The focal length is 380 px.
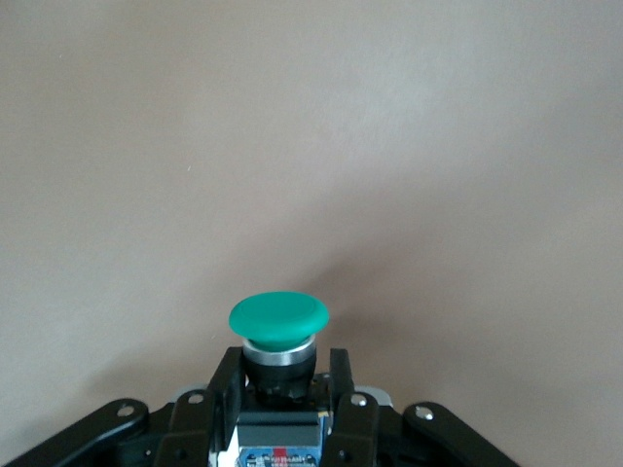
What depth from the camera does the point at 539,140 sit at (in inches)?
11.85

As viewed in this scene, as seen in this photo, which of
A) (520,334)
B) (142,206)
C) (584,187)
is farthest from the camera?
(142,206)

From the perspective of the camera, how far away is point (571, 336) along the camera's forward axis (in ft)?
1.072

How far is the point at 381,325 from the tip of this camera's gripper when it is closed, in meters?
0.199

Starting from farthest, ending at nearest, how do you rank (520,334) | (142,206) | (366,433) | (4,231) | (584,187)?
1. (4,231)
2. (142,206)
3. (520,334)
4. (584,187)
5. (366,433)

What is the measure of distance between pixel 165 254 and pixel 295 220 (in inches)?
5.19

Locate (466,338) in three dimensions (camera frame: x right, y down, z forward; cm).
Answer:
(13.8, 9.3, 34.0)

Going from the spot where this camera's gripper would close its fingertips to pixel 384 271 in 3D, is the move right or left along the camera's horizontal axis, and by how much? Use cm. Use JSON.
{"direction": "right", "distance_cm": 7.4}

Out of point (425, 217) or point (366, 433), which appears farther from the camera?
point (425, 217)

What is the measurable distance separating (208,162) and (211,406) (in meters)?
0.262

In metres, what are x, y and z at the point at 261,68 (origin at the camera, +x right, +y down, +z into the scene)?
(-0.045, -0.142, 0.319)

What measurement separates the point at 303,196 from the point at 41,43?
276mm

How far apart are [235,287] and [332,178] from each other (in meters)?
0.138

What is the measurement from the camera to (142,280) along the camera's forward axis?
37.0 cm

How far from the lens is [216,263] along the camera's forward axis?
35.7 cm

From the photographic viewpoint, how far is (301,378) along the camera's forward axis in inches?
5.65

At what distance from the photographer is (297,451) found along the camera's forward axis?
5.71 inches

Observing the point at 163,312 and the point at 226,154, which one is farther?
the point at 163,312

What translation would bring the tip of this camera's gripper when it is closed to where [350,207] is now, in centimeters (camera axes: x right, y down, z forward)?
(4.3, -8.4, 16.8)

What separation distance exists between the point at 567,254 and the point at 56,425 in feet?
1.787

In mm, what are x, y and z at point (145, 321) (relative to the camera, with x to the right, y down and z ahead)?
(-170, 87, 378)

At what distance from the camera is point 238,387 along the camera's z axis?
0.478ft

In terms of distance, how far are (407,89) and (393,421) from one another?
0.875 feet

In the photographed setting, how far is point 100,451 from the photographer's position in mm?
95

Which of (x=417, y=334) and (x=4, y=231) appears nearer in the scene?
(x=417, y=334)

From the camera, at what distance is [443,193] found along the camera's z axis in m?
0.319

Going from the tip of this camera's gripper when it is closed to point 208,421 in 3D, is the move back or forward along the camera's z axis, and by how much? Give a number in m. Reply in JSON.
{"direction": "back", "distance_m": 0.056}
